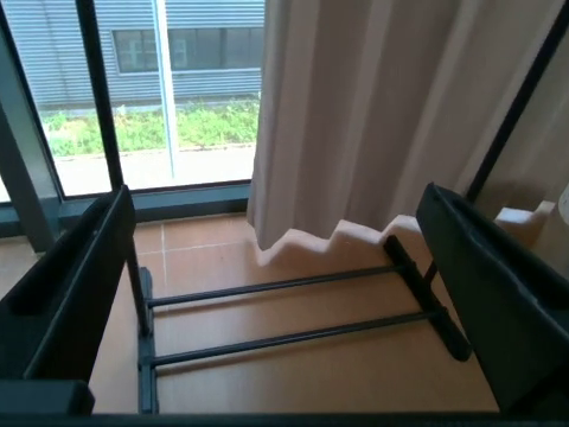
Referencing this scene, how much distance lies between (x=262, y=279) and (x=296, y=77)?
0.549 m

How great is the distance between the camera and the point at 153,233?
1.179 meters

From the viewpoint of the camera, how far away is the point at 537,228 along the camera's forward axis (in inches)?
54.96

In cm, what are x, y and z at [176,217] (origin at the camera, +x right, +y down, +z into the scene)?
(-35.2, 1.3, 122.9)

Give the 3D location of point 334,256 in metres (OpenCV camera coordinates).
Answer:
(0.151, 0.132, 1.208)

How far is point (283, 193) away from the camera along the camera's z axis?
3.520 feet

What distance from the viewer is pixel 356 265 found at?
3.918 feet

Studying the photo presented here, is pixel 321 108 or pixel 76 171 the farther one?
pixel 76 171

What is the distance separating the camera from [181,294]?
101.5cm

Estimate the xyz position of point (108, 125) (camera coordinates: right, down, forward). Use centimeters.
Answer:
(-28.1, -14.2, 59.6)

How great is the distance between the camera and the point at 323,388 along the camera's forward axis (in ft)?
2.904

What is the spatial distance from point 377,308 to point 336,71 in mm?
626

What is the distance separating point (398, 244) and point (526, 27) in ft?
2.088

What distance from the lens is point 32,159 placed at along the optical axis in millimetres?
933

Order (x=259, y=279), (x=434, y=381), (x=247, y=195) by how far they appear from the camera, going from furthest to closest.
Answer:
1. (x=247, y=195)
2. (x=259, y=279)
3. (x=434, y=381)

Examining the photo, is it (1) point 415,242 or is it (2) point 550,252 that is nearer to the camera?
(2) point 550,252

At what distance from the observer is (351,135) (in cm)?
104.1

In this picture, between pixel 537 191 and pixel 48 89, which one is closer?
pixel 48 89

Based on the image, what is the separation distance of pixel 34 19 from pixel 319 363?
1.052 m

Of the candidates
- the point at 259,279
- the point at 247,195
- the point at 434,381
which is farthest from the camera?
the point at 247,195

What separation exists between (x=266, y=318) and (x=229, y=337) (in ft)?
0.361

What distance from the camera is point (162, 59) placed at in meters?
0.987

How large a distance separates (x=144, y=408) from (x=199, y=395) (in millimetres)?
122
